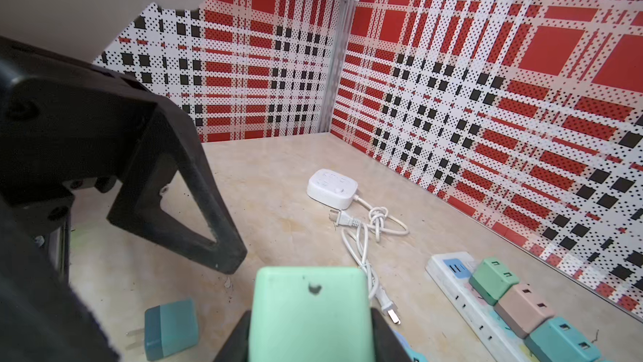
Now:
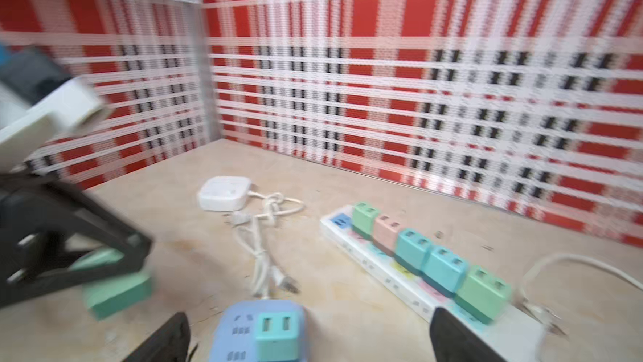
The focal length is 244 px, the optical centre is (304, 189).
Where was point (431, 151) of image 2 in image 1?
[579, 227]
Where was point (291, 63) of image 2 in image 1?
[432, 80]
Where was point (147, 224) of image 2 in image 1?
[261, 191]
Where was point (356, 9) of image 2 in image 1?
[537, 39]
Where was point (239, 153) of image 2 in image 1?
[343, 151]
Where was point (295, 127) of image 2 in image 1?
[408, 145]
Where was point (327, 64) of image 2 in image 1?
[476, 91]
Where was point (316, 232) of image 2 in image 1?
[421, 267]
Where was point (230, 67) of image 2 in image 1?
[361, 68]
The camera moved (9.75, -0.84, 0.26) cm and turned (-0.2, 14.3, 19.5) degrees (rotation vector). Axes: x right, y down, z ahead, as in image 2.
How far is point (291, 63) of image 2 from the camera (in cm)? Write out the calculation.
Same point in image 1: (432, 80)
Lens distortion: small, but non-square pixels can throw off triangulation
Depth by eye ~ 68.7 cm
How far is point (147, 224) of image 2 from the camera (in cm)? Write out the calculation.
Same point in image 1: (261, 191)
Lens distortion: small
Corrected for the turn = (261, 191) rotated by (0.2, -14.3, -19.5) degrees = (198, 216)
Parallax in x = 198 - 147 = 51 px
Pixels from centre = 198 - 304 = -106 px
Depth = (focal length * move right - pixels from centre * move ahead) / parallax = (244 * 9.75 - (-106) * 0.26) / 51 = (2379 - (-27.56)) / 51 = 2406.56 / 51 = 47.2 cm
